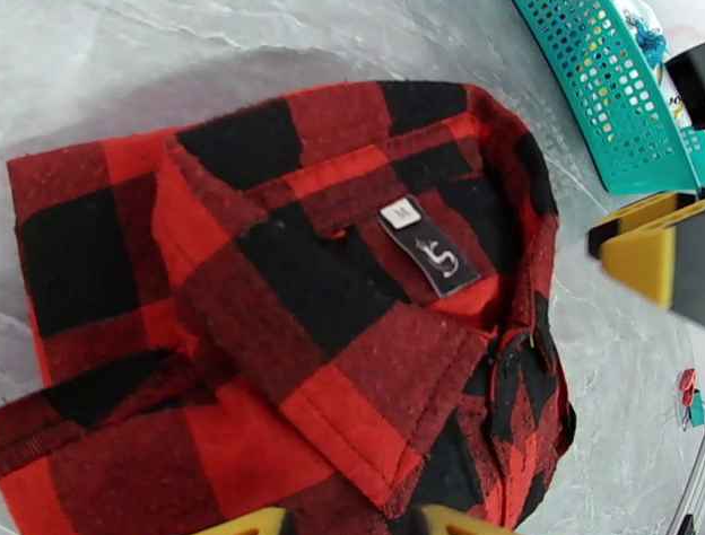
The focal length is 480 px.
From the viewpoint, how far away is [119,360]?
5.14 inches

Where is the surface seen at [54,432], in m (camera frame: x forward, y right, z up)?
(0.106, -0.083, -0.045)

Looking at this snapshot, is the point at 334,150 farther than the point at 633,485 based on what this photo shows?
No

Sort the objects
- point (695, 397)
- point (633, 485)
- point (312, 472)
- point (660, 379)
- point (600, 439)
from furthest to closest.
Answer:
1. point (695, 397)
2. point (660, 379)
3. point (633, 485)
4. point (600, 439)
5. point (312, 472)

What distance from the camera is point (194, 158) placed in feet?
0.398

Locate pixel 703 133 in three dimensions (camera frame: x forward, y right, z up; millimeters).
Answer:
(462, 453, 181)

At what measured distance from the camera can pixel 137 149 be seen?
0.144 m

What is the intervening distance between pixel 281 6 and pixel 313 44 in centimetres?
3.1

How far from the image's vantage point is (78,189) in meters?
0.133

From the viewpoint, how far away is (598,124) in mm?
391

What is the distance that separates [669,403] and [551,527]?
0.270m

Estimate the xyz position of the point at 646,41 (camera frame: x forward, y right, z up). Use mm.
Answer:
(424, 345, 273)

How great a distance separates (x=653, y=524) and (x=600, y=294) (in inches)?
10.26

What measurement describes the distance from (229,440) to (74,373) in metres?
0.055

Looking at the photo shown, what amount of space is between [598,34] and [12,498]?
0.495 m

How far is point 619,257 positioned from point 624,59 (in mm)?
265

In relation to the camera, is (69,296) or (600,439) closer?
(69,296)

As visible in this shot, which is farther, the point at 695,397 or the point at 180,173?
the point at 695,397

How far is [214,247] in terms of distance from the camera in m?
0.119

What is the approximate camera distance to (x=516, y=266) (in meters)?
0.169

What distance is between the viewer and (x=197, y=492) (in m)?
0.110

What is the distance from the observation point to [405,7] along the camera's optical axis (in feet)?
0.981

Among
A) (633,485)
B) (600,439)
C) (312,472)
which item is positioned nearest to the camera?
(312,472)
